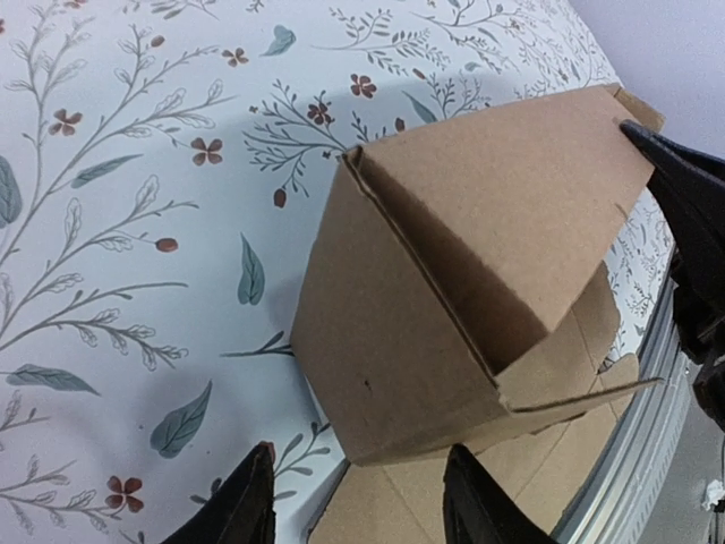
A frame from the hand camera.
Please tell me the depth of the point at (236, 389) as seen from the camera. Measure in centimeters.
12.9cm

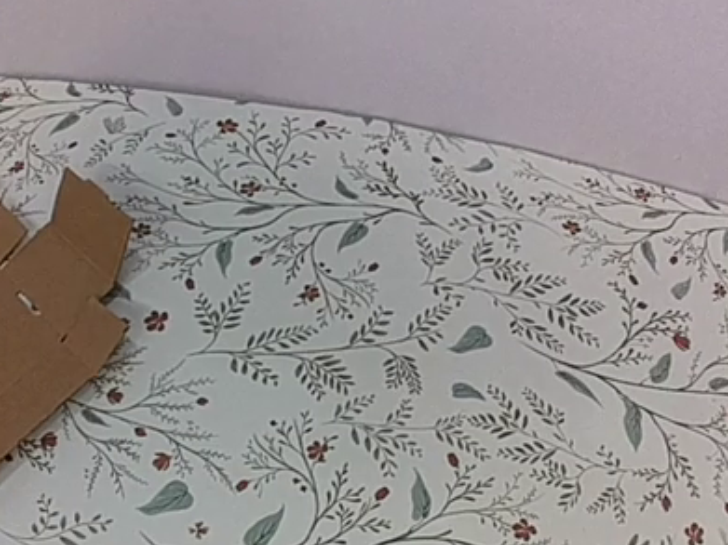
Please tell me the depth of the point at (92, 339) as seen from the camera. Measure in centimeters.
38.7cm

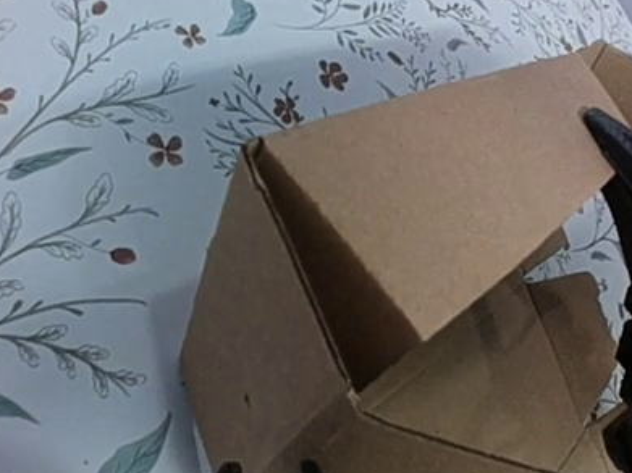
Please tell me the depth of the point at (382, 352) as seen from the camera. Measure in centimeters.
9.4cm

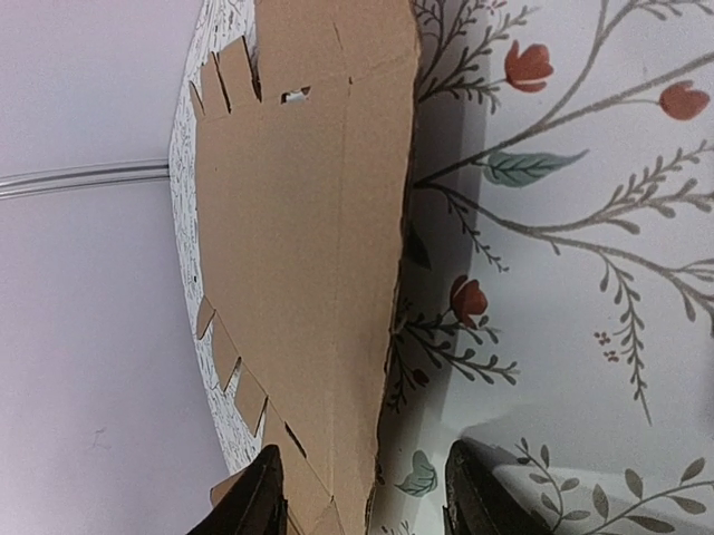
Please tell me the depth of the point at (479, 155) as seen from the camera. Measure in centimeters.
7.7cm

